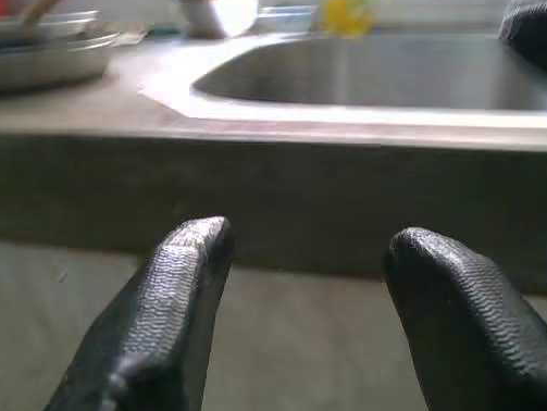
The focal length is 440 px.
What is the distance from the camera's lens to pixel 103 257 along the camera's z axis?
0.994 ft

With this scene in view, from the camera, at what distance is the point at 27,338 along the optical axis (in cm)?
37.5

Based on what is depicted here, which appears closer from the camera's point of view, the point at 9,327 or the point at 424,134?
the point at 424,134

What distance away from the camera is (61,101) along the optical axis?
1.032 feet

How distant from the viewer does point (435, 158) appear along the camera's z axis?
0.203 meters

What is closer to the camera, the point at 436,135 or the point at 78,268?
the point at 436,135

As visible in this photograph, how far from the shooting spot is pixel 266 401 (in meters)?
0.336

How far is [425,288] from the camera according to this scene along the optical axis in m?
0.082

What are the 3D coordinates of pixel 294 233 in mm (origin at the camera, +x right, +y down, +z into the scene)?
(11, 15, 243)

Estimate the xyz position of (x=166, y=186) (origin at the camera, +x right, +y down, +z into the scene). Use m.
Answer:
(-0.059, -0.011, 0.248)

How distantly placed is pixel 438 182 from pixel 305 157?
0.065 meters

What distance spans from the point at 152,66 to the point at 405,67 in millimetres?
374

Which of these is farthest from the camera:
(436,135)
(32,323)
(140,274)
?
(32,323)

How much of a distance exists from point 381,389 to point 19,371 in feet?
1.044

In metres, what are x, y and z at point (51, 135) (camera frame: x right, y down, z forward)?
(-0.125, -0.040, 0.251)

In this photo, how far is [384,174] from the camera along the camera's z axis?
213 mm

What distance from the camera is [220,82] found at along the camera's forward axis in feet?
1.419

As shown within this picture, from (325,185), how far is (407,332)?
0.444 ft

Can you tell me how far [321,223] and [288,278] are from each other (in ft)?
0.179

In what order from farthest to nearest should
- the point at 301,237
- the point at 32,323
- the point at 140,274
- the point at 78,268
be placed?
the point at 32,323
the point at 78,268
the point at 301,237
the point at 140,274

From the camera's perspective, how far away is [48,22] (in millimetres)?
339

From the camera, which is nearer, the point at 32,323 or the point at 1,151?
the point at 1,151

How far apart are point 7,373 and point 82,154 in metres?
0.276
